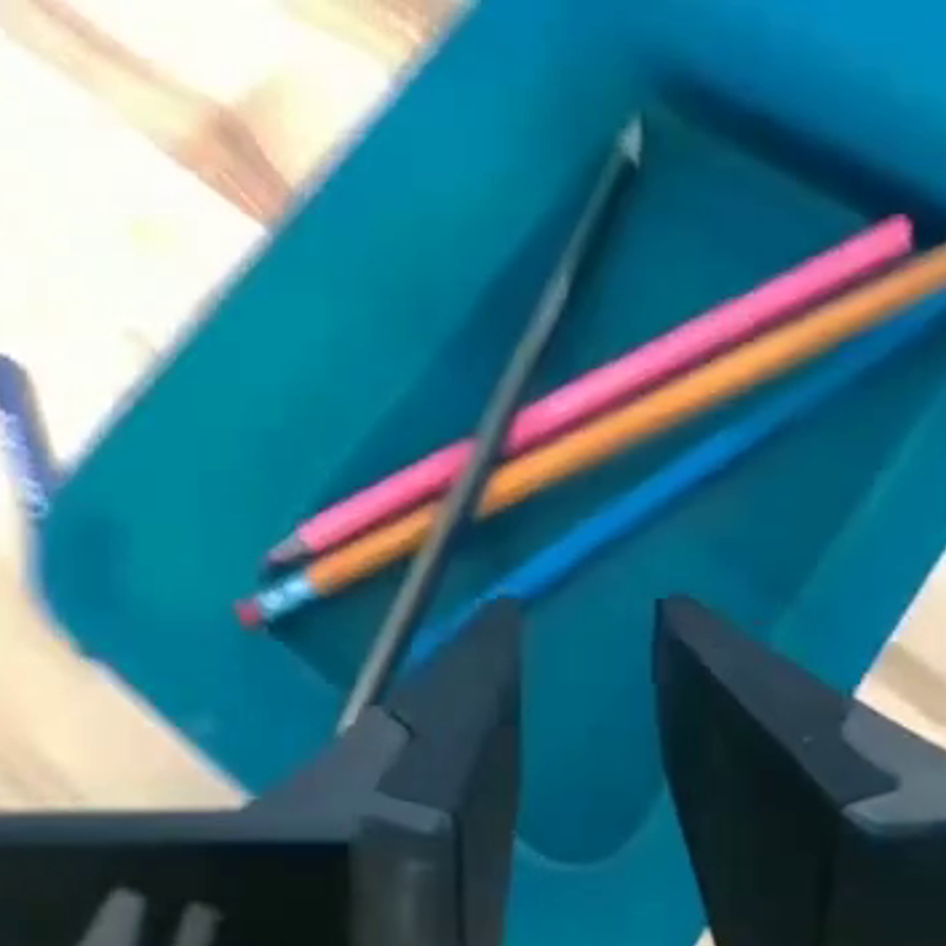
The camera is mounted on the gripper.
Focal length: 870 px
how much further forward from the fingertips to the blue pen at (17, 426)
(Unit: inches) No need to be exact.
4 inches
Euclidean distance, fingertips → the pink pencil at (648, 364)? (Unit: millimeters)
89 millimeters
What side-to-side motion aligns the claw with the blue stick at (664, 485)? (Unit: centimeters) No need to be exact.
right: 2 centimeters
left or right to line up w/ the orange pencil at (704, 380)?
right
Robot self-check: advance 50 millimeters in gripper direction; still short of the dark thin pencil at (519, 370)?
yes
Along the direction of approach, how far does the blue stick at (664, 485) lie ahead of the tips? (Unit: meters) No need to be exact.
0.08 meters
